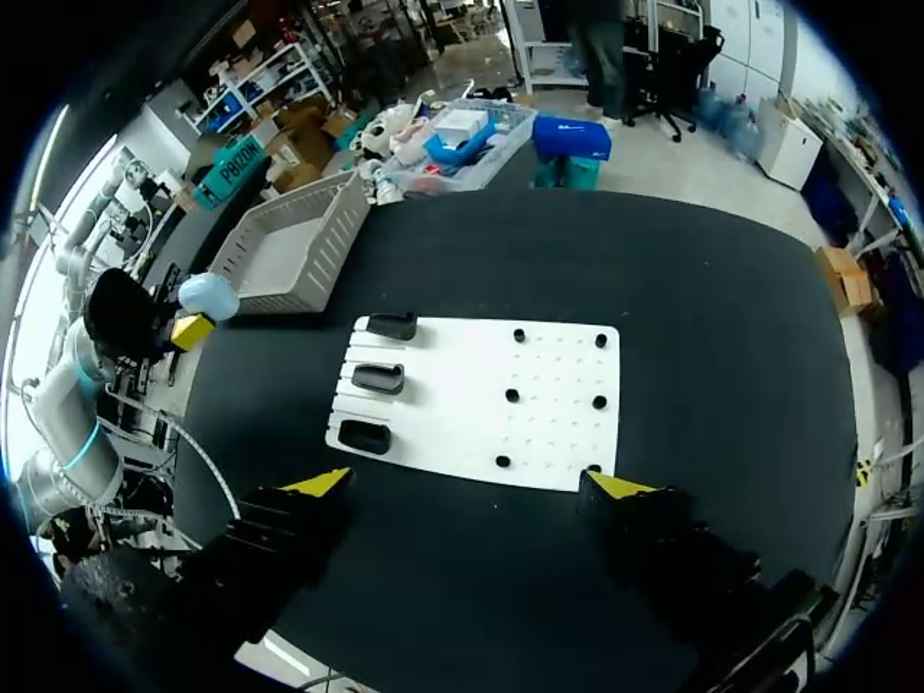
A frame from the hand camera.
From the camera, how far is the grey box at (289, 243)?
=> 49.9 cm
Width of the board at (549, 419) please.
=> 16.0 cm
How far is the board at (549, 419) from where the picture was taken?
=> 26.6 cm
